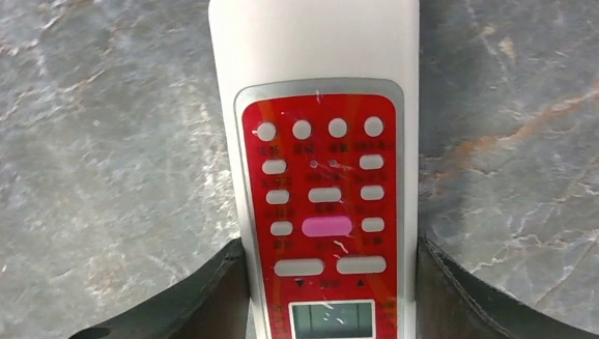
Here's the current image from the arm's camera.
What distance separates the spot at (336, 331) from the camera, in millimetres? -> Maybe 137 mm.
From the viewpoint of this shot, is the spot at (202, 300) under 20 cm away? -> Yes.
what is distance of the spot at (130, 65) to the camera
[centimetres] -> 14 cm, roughly.
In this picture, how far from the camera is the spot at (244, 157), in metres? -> Estimated at 0.13 m.
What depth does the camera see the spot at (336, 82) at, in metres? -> 0.12 m from the camera.
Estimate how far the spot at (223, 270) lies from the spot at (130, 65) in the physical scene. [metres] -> Around 0.07 m, point to point.
